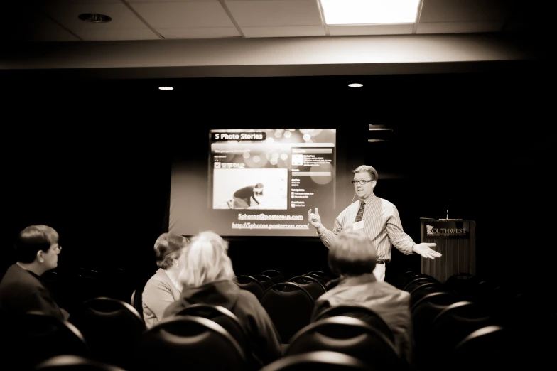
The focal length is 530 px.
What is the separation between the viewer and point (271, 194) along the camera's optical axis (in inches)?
254

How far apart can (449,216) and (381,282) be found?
11.0 m

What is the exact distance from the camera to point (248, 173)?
21.4 ft

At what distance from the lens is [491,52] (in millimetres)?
4809

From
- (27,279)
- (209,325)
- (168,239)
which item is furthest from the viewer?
(168,239)

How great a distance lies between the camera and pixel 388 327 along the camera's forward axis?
2051mm

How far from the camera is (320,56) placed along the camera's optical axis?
4.94m

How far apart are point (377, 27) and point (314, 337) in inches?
142

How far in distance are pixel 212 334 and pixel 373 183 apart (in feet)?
10.6

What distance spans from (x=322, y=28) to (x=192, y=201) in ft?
9.44

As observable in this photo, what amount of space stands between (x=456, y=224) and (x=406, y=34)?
4.17 m

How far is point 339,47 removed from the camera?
4949 mm

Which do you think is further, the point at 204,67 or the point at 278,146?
the point at 278,146

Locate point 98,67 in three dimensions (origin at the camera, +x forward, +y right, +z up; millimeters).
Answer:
(5141, -1760, 1156)

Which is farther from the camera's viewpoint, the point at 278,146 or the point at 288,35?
the point at 278,146

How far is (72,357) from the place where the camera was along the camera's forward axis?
4.01ft

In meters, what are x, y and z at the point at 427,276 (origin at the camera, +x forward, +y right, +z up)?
(4.30, 1.22, -0.75)

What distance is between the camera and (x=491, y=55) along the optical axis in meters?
4.80

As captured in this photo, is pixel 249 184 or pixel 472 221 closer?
pixel 249 184

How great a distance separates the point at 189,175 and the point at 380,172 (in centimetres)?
795

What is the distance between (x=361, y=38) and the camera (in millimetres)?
4930

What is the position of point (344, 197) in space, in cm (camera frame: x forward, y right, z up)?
(639, 81, -15)

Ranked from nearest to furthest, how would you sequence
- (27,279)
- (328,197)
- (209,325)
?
1. (209,325)
2. (27,279)
3. (328,197)
